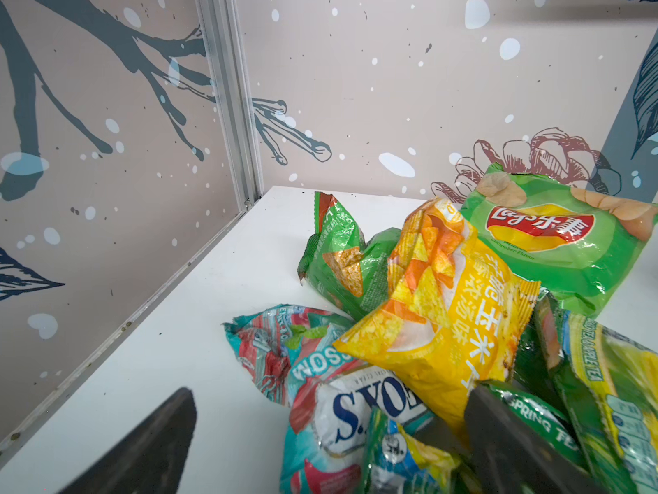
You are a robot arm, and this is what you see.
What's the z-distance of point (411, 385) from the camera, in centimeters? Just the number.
15.7
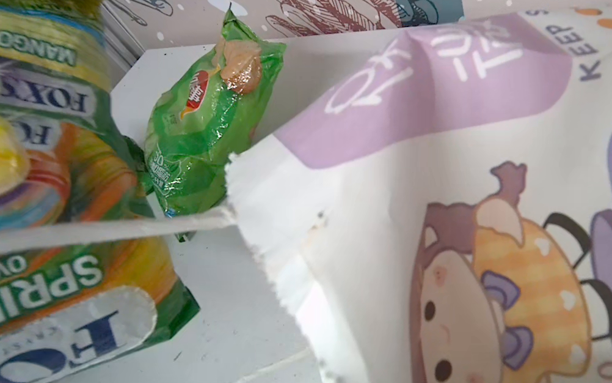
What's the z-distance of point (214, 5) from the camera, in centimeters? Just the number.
68.9
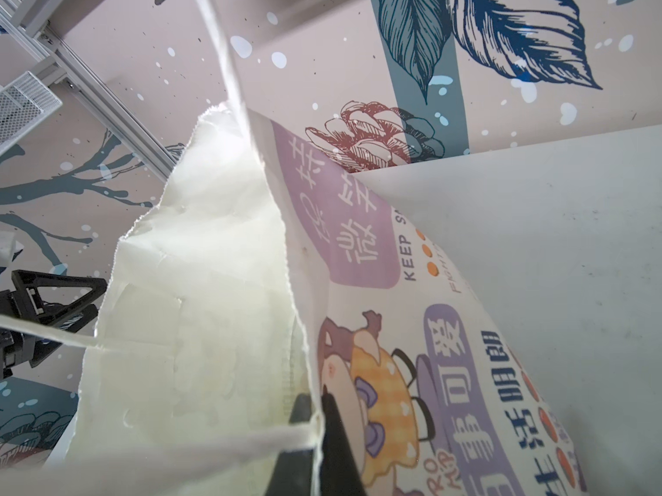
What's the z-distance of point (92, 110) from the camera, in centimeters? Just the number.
55.9
